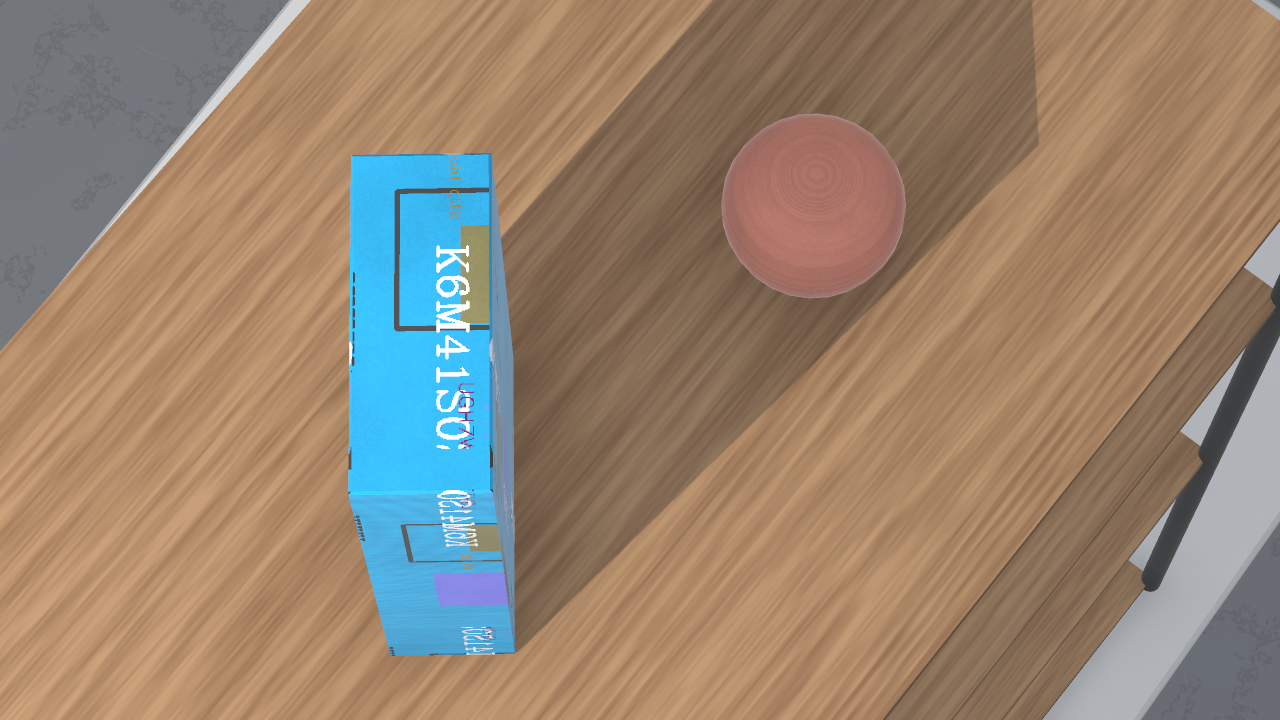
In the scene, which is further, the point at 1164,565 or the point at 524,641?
the point at 1164,565

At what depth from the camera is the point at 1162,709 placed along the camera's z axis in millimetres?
2681

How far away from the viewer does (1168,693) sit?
2684mm

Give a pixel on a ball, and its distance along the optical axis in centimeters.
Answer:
(813, 205), 121.0 centimeters

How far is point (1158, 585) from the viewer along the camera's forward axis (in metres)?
1.861

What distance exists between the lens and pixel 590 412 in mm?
1248

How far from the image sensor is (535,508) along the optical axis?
4.065 ft

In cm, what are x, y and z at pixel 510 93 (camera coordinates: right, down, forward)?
(-4.1, -8.5, 128.1)

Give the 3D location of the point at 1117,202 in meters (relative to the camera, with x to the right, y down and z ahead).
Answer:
(0.151, -0.050, 1.269)

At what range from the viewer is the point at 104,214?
278.9cm

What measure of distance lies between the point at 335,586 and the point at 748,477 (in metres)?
0.131

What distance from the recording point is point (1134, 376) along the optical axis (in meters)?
1.251

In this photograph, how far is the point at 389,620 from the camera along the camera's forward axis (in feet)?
3.877

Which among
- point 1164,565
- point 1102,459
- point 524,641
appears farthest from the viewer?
point 1164,565

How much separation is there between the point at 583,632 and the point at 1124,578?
2.233 feet

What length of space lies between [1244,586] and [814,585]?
1519 mm

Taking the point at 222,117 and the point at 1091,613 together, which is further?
the point at 1091,613

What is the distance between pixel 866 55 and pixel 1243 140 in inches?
4.83
